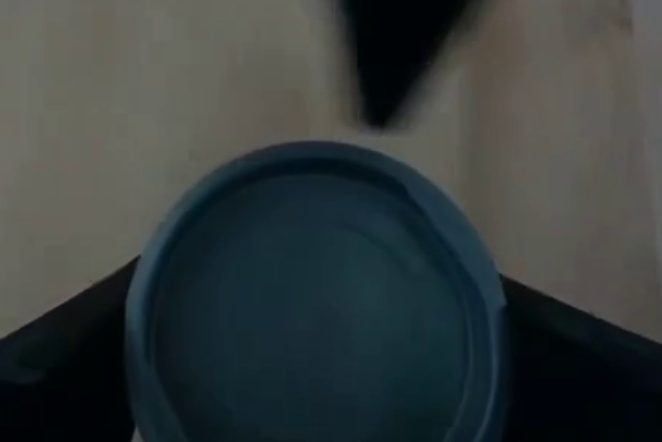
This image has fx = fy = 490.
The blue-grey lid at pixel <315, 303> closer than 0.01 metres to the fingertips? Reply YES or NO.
NO
